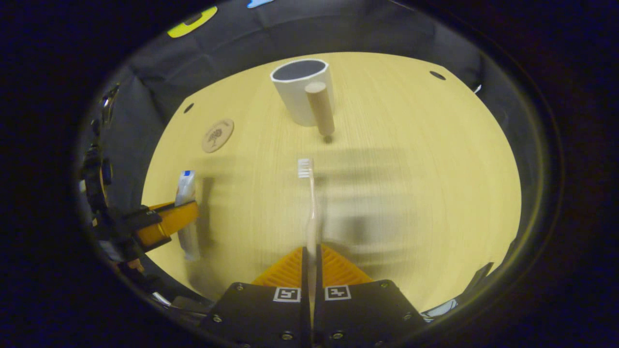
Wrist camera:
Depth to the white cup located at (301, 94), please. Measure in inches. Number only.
7.3
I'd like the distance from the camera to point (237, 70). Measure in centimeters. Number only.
51.1
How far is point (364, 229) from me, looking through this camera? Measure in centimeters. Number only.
17.8
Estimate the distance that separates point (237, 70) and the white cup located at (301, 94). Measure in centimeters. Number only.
65.4
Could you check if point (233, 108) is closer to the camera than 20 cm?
No
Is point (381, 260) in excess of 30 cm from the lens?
No
